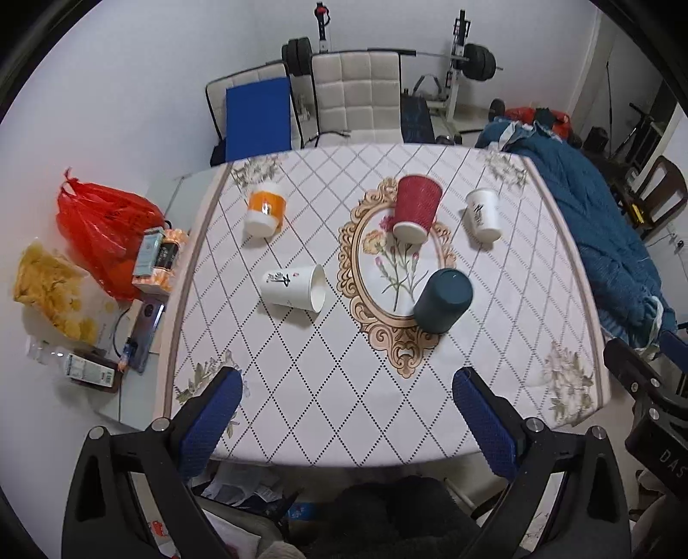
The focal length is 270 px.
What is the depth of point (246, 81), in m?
0.82
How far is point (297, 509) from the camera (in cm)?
76.7
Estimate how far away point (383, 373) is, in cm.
37.3
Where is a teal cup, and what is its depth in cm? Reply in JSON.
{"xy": [443, 300], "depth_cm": 30.6}
